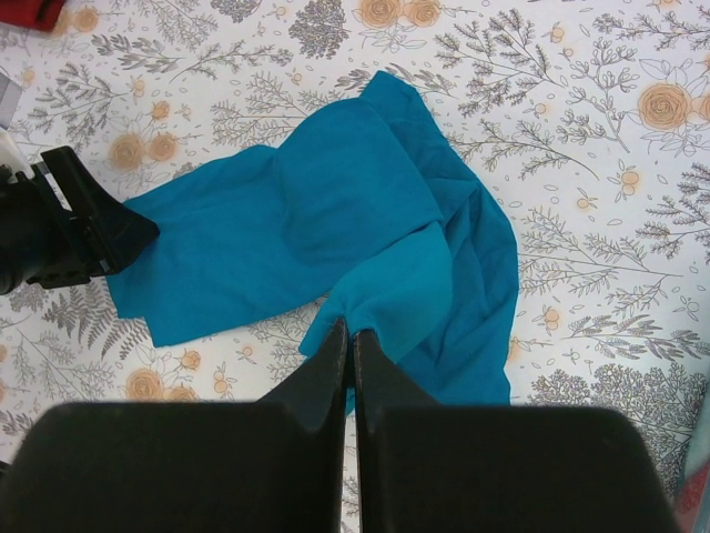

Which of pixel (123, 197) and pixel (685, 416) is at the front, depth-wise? Pixel (685, 416).
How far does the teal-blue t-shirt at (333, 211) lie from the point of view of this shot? 329 millimeters.
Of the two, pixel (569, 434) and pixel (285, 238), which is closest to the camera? Pixel (569, 434).
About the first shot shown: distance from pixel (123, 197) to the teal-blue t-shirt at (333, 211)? 245 millimeters.
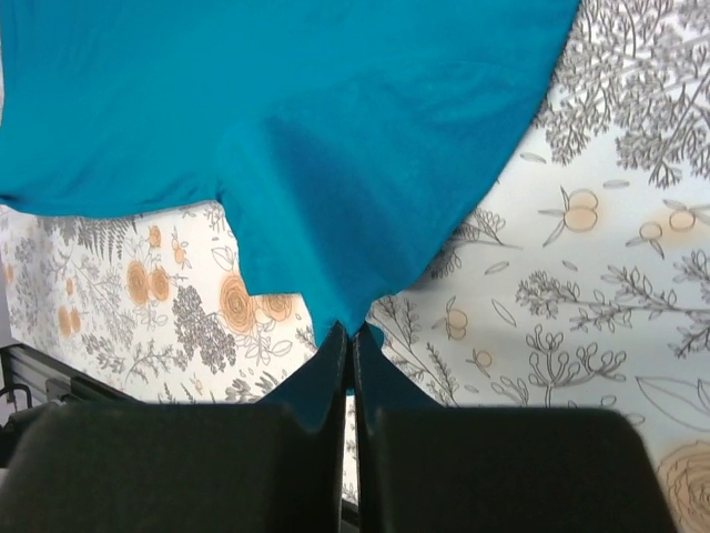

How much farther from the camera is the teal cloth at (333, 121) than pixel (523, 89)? 45 millimeters.
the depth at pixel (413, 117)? 188 millimeters.
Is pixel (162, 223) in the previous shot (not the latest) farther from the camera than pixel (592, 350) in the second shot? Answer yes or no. Yes.
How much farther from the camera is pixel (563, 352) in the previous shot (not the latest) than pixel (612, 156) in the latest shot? 205 millimeters.
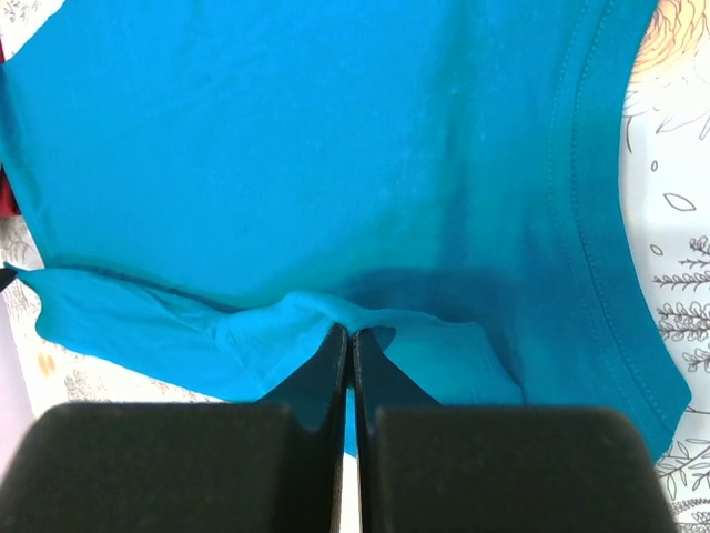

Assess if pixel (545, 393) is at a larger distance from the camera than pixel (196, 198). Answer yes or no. No.
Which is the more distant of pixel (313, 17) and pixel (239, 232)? Pixel (239, 232).
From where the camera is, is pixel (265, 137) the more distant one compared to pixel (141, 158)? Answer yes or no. No.
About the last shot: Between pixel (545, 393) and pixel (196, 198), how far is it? 255 millimeters.
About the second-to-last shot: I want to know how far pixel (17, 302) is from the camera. 648 millimeters.
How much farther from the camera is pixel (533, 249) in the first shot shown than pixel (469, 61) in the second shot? 193 millimeters.
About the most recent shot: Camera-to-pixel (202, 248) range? 321 millimeters.
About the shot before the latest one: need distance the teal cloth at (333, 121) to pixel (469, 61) 67 millimeters.
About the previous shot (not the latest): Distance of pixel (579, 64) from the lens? 152 millimeters.
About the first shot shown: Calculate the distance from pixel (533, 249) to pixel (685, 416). 172 millimeters.
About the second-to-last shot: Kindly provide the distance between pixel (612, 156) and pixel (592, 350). 70 millimeters.
